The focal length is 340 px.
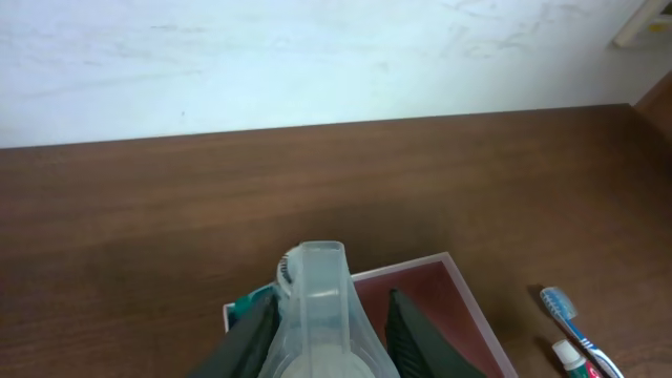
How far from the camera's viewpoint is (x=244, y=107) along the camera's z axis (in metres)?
0.447

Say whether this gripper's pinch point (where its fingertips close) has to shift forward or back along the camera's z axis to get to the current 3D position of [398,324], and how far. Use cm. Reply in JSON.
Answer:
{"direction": "back", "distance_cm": 1.7}

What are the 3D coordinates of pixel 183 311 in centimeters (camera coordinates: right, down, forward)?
(-14.3, 11.3, 31.5)

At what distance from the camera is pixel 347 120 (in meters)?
0.523

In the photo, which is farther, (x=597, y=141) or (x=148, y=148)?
(x=597, y=141)

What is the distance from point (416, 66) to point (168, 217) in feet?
1.235

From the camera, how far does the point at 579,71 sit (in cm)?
60.2

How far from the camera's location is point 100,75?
35.7 cm

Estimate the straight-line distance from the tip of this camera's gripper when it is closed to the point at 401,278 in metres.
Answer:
0.213

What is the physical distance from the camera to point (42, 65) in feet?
1.092

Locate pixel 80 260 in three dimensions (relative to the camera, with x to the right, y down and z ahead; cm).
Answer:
(-24.9, 6.9, 32.7)

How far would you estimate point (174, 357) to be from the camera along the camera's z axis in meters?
0.291

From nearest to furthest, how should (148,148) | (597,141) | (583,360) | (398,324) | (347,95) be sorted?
(398,324) → (583,360) → (148,148) → (347,95) → (597,141)

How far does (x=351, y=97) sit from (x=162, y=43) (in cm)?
24.5

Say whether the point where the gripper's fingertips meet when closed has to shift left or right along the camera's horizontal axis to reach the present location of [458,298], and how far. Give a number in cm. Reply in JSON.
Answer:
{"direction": "right", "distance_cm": 10.3}

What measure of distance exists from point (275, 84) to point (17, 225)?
12.22 inches

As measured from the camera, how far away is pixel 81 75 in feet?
1.152

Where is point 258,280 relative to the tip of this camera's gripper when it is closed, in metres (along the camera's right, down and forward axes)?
(-0.079, 0.059, 0.252)

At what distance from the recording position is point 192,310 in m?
0.318

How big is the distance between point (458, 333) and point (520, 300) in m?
0.146

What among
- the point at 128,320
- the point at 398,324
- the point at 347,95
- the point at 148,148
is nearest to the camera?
the point at 398,324

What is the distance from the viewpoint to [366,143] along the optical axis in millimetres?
507

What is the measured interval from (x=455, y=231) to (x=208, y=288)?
11.70 inches

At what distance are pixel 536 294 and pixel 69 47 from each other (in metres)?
0.563

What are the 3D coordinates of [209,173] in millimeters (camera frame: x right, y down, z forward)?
(-157, -20, 420)

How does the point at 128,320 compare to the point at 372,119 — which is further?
the point at 372,119

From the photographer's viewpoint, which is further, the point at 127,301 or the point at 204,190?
the point at 204,190
